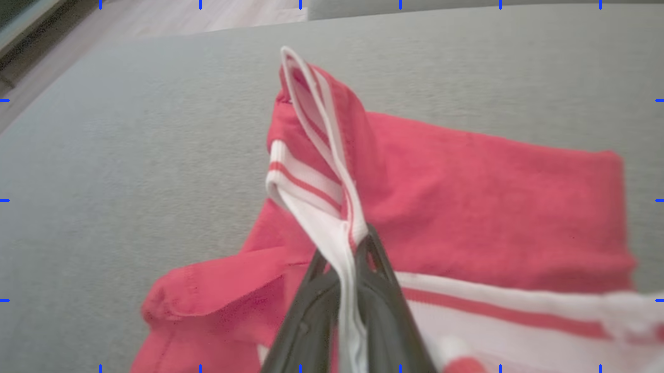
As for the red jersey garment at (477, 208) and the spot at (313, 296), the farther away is the red jersey garment at (477, 208).
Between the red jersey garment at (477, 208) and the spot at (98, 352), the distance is 11.0 in.
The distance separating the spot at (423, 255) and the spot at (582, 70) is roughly 8.1 in.
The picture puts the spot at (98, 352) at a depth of 8.5 in.
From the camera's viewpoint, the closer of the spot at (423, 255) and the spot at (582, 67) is the spot at (423, 255).
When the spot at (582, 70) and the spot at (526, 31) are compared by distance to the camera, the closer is the spot at (582, 70).
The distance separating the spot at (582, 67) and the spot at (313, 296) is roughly 11.4 in.
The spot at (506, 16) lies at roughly 12.1 in from the camera.
